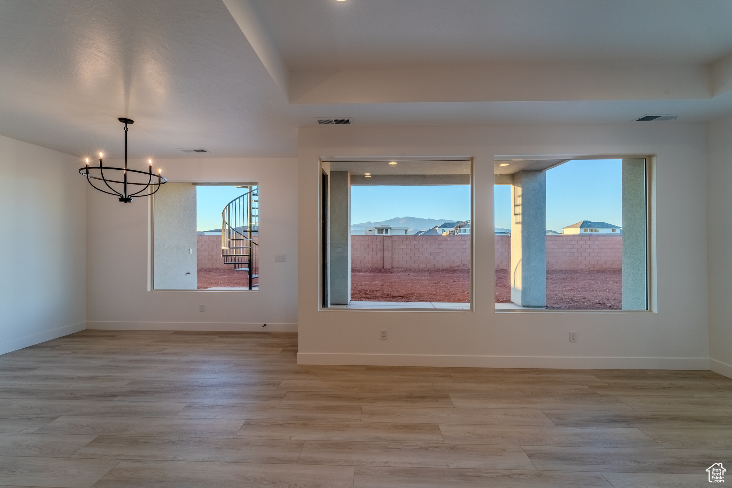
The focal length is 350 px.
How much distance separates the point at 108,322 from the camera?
530cm

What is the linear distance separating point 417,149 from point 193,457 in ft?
10.9

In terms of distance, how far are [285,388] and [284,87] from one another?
2679mm

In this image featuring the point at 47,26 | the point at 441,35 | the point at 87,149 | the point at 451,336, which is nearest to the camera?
the point at 47,26

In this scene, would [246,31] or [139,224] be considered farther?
[139,224]

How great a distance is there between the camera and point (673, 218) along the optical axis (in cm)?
370

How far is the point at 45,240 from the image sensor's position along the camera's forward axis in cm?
471

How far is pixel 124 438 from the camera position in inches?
93.1

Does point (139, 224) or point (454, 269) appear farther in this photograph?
point (139, 224)

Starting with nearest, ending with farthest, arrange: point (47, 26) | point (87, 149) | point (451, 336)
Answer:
point (47, 26)
point (451, 336)
point (87, 149)

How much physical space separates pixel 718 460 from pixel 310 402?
2.75m

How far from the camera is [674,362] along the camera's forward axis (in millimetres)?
3680

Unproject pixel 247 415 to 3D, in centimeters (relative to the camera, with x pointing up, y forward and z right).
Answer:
(-133, 268, -91)

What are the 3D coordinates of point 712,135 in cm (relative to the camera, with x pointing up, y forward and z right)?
(113, 361, 360)

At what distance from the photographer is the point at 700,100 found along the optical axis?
3.05 metres

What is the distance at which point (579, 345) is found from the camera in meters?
3.74

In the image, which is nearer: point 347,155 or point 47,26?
point 47,26

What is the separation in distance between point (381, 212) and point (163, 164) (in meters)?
3.61

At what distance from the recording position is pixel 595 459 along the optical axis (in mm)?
2145

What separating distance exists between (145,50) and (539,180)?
3.81 meters

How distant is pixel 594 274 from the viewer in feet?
12.8

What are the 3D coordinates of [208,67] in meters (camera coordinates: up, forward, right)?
(1.28, 2.51, -1.14)

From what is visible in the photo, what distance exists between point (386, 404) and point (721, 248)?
3743mm
